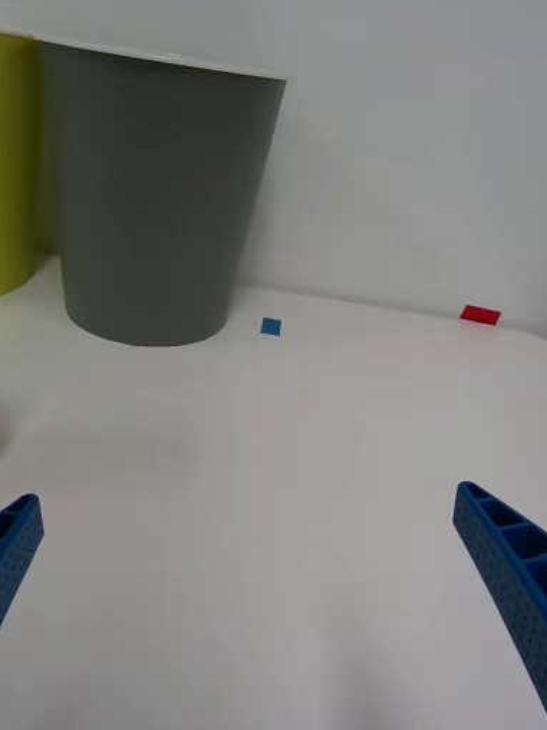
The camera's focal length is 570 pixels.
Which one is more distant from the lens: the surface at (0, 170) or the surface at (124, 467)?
the surface at (0, 170)
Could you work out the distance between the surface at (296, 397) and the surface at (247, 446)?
3.3 in
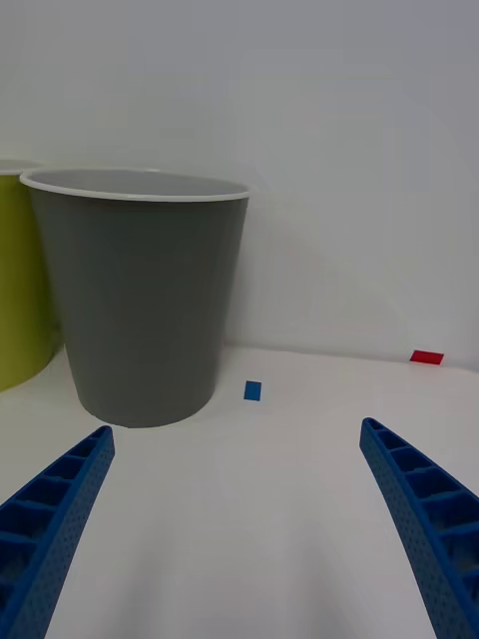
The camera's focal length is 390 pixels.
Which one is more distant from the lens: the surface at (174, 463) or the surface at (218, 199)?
the surface at (174, 463)
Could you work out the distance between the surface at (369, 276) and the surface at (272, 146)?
8.0 in
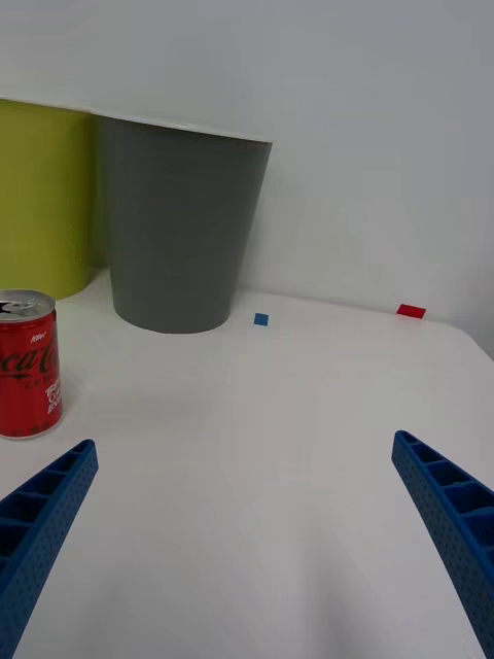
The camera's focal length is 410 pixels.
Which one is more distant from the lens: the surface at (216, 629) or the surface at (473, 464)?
the surface at (473, 464)
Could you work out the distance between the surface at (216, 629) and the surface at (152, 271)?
13.5 in
